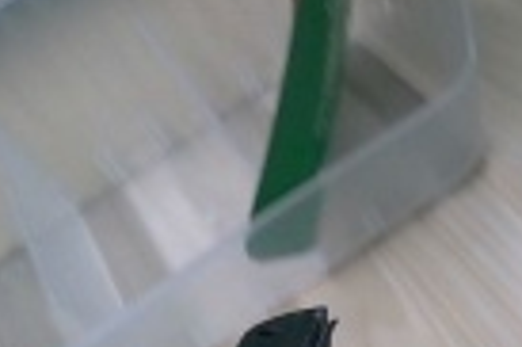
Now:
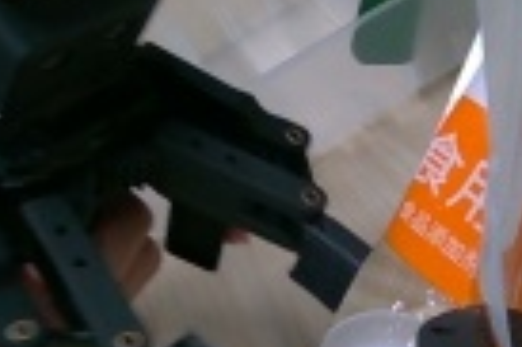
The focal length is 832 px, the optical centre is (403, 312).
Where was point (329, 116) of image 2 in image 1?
[228, 308]
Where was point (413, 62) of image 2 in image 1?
[317, 248]
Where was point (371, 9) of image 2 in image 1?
[267, 208]
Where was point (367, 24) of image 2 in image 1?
[263, 225]
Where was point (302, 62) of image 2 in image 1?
[190, 273]
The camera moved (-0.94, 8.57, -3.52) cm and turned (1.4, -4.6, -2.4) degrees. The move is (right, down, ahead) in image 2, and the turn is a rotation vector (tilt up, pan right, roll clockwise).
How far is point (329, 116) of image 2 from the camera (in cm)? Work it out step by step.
Same point in image 1: (228, 308)
Lens distortion: small
With the camera's turn undone = (228, 308) rotated by (-1.4, 4.6, 2.4) degrees = (297, 322)
Shift in y = 322 - 116 = 206 px
Pixels from centre = 322 - 312 = 10 px
Depth = (focal length * move down - pixels from centre * move ahead) / shift = (832 * 8.57 - 10 * (-3.52)) / 206 = (7130.24 - (-35.2)) / 206 = 7165.44 / 206 = 34.8 cm
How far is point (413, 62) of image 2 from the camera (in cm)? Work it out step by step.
Same point in image 1: (317, 248)
Lens distortion: small
With the camera's turn undone = (317, 248) rotated by (-1.4, 4.6, 2.4) degrees = (386, 267)
Shift in y = 267 - 62 = 205 px
Pixels from centre = 267 - 312 = -45 px
Depth = (focal length * move down - pixels from centre * move ahead) / shift = (832 * 8.57 - (-45) * (-3.52)) / 205 = (7130.24 - 158.4) / 205 = 6971.84 / 205 = 34.0 cm
